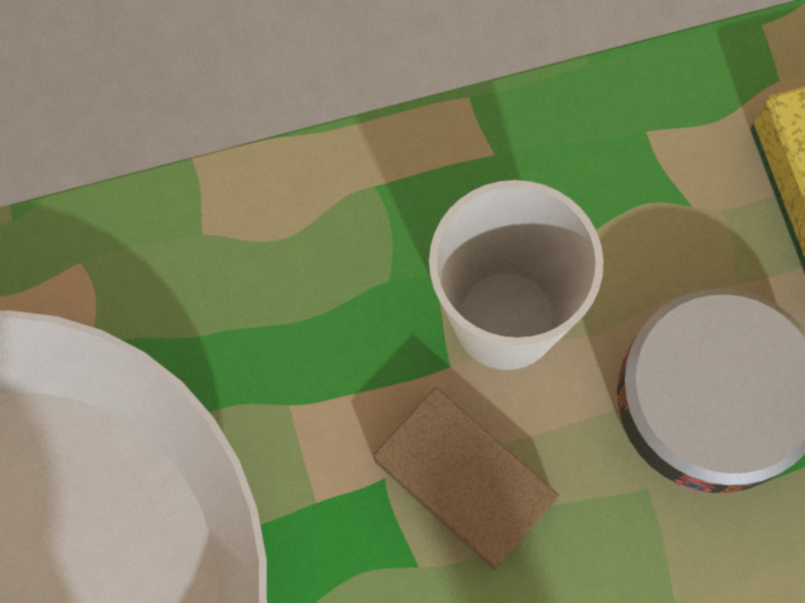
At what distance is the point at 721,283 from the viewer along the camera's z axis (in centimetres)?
56.8

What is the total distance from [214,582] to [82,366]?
0.11 m

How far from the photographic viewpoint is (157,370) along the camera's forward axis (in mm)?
520

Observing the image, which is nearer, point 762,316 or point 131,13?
point 762,316

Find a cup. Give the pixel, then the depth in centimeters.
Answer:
(514, 270), 56.5 centimeters

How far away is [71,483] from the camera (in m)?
0.55

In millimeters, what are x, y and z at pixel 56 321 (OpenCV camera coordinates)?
(-147, 9, 527)

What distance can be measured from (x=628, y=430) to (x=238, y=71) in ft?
3.27

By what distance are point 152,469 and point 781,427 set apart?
0.891ft

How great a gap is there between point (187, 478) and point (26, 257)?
0.13 metres

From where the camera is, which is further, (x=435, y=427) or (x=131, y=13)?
(x=131, y=13)

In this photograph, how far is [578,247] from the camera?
50.3 cm

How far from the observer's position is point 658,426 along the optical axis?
0.52 meters

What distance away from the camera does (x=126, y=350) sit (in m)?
0.52

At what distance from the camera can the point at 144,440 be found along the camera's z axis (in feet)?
1.81

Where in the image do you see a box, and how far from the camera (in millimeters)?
(464, 477), 527 millimeters

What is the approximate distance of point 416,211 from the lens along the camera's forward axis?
584 millimetres

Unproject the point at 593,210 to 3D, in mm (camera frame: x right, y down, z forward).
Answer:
(89, -43, 581)

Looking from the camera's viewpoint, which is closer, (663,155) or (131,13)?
(663,155)
